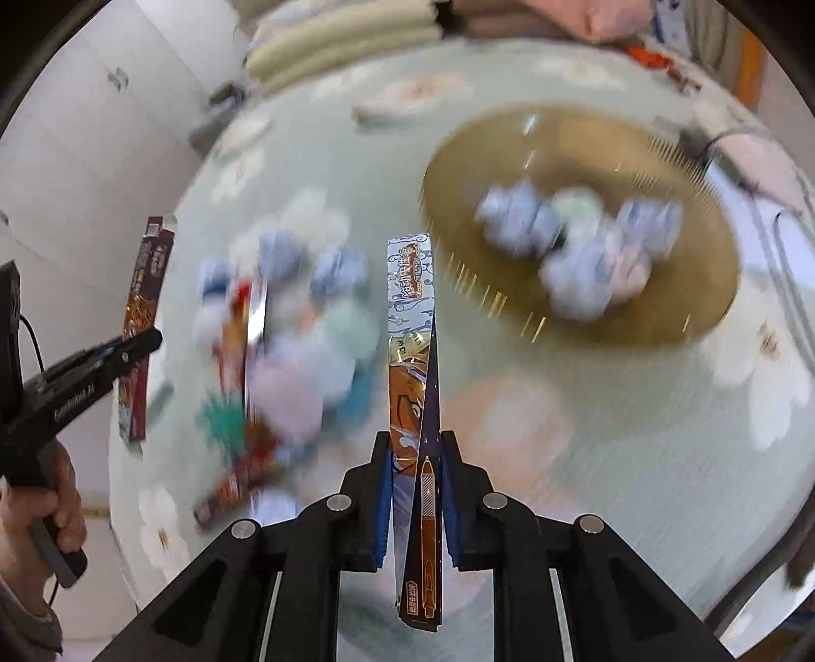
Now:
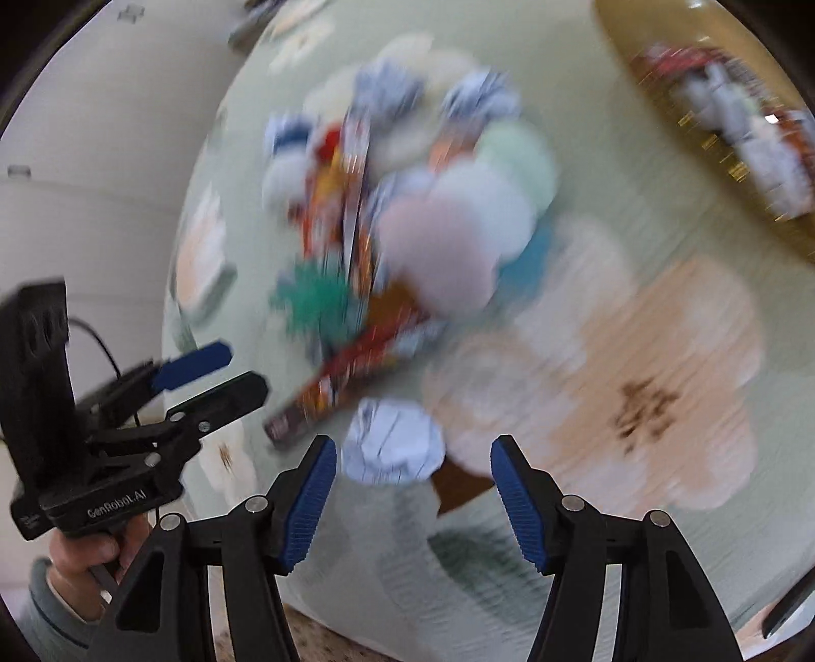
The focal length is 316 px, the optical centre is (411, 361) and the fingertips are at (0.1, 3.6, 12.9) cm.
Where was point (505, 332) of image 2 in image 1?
[344, 448]
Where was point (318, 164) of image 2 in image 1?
[232, 315]
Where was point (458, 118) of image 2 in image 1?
[314, 296]
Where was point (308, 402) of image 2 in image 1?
[223, 495]
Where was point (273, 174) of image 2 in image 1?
[201, 320]
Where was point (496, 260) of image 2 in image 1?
[318, 405]
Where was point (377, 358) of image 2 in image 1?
[265, 466]
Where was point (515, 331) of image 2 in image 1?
[351, 447]
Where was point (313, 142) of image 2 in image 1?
[230, 294]
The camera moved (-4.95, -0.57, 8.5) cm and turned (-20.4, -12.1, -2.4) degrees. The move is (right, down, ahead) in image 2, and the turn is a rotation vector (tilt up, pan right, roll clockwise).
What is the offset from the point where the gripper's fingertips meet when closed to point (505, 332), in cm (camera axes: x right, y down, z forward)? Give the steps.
Same point in image 1: (344, 448)
Lens distortion: small
Without the rotation = (344, 448) rotated by (20.4, 12.1, 2.4) degrees = (412, 331)
Shift in x = 412 - 505 = -93 px
Pixels from centre = 412 - 411 = 1 px
Depth = (focal length * move right - pixels from centre * move ahead) / shift = (316 * (-4.95) - 1 * 8.5) / (-93) = (-1564.2 - 8.5) / (-93) = -1572.7 / (-93) = 16.9 cm
Right of the camera ≈ 5.2 cm
Down from the camera ≈ -1.6 cm
From the fingertips = (right, down, depth) - fingertips = (5.2, -1.6, 16.9) - (0.1, 3.6, 12.9) = (5.1, -5.2, 4.0) cm
If I closed now, would that point be between the fingertips? no
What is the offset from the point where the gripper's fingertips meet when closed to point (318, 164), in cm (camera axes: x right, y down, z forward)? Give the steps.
Same point in image 1: (232, 315)
Lens distortion: too large to triangulate
Estimated depth ≈ 20.4 cm
Right of the camera ≈ -7.2 cm
Down from the camera ≈ -15.4 cm
From the fingertips = (right, down, depth) - fingertips = (-7.2, -15.4, 20.4) - (0.1, 3.6, 12.9) = (-7.3, -19.0, 7.5) cm
If I closed now, would that point be between the fingertips? no
